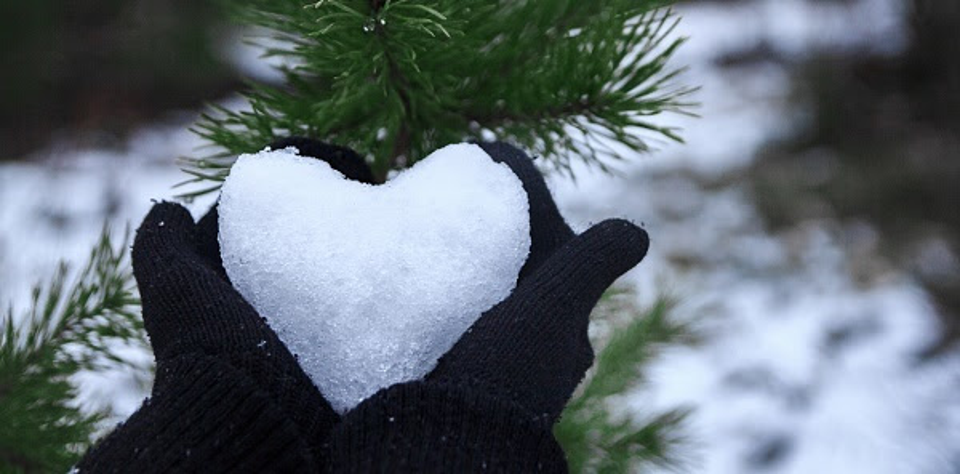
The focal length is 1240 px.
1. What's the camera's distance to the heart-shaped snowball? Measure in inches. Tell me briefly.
I'd say 19.2 in.
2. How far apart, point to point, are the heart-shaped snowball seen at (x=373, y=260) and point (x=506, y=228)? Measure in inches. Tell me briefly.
Around 2.3 in.
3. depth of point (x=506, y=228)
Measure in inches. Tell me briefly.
It's about 20.0 in away.
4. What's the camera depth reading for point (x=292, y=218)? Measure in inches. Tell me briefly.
19.3 in, roughly.
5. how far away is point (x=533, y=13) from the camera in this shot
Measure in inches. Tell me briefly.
Around 21.3 in.
